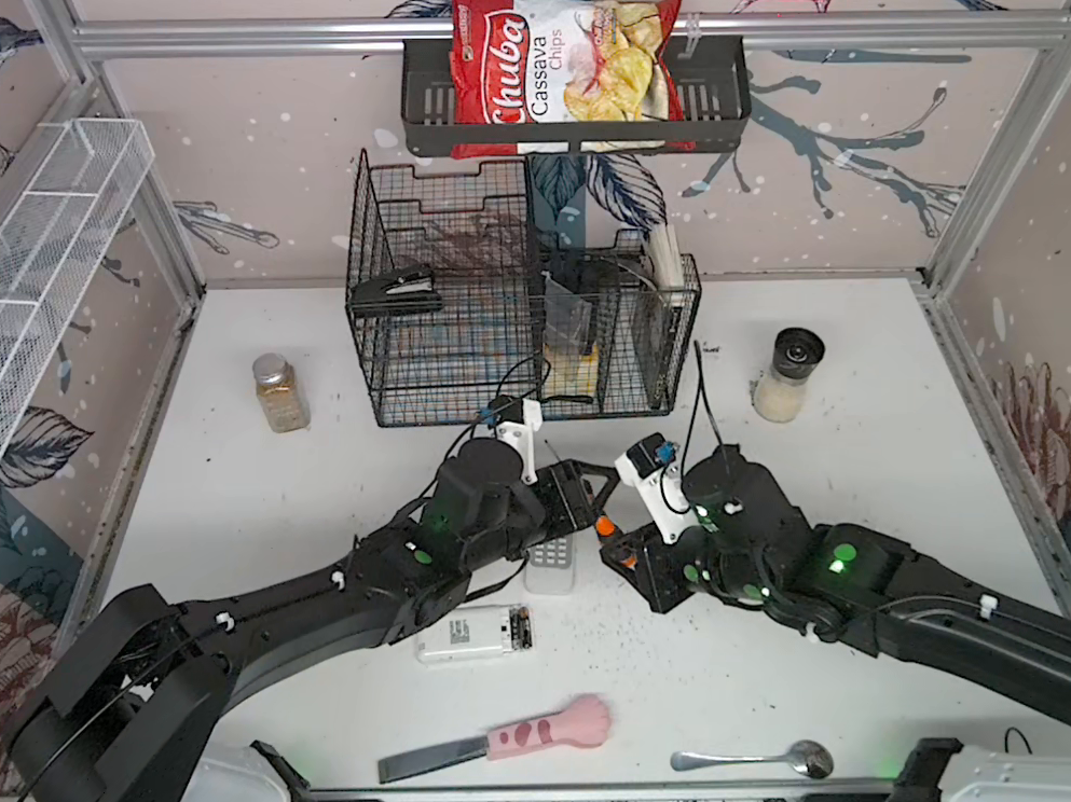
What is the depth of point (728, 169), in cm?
113.8
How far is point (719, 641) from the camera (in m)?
0.877
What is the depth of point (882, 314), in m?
1.208
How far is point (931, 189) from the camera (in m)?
1.158
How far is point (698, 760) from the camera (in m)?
0.796
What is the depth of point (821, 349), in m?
0.987
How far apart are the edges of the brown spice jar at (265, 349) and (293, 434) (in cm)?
12.6
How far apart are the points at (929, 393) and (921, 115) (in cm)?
38.2
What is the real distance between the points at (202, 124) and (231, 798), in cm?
83.6
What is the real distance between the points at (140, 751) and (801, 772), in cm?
64.7
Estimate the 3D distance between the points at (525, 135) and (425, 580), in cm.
51.2
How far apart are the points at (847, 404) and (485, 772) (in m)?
0.669
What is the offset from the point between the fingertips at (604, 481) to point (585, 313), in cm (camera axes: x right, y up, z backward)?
-0.7, 18.3, -17.0
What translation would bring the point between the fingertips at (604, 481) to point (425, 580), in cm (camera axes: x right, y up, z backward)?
-16.2, -4.6, 19.5
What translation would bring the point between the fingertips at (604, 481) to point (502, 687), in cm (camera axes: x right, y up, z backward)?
-10.8, -23.1, -3.8
